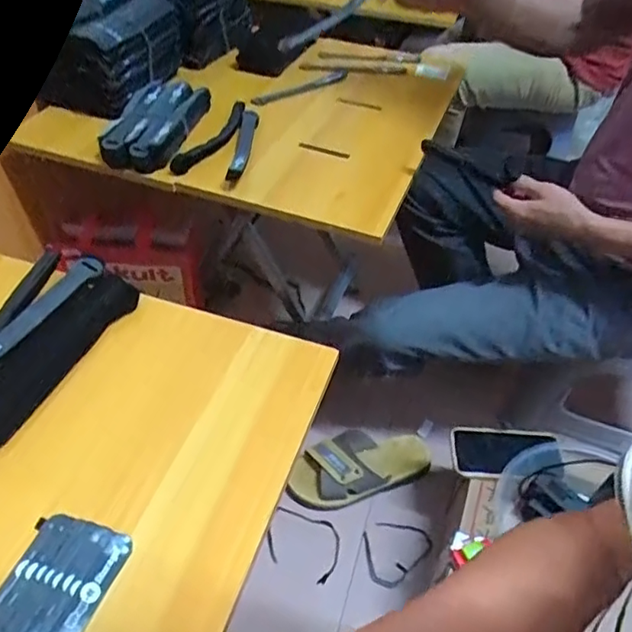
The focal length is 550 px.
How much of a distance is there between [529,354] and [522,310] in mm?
79

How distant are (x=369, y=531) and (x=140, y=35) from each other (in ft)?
2.853

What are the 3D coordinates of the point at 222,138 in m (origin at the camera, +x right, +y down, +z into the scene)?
(-0.147, -0.278, 0.867)

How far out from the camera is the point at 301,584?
2.848 feet

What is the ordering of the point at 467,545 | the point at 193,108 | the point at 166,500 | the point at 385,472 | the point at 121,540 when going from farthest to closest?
the point at 385,472 → the point at 193,108 → the point at 467,545 → the point at 166,500 → the point at 121,540

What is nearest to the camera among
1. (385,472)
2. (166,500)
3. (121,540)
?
(121,540)

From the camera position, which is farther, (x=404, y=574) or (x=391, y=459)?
(x=391, y=459)

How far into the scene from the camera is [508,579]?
0.318m

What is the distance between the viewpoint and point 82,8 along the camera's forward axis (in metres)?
0.907

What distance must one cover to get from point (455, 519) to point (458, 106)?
0.906 meters

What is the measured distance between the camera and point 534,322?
782 mm

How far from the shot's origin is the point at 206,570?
0.414 m

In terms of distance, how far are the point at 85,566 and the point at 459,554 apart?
490 mm

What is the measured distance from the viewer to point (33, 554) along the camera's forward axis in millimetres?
408

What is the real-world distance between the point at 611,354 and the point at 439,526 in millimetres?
398

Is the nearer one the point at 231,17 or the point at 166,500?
the point at 166,500

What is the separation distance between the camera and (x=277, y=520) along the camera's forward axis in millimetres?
924

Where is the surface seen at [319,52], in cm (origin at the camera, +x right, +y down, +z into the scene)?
(0.7, -50.8, 106.5)

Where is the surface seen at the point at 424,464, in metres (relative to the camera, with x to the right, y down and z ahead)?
(0.189, 0.260, 0.968)

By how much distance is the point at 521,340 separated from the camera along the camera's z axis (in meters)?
0.798

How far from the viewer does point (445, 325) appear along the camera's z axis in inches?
35.10

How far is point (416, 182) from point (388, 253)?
0.223 metres

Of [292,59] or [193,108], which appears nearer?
[193,108]
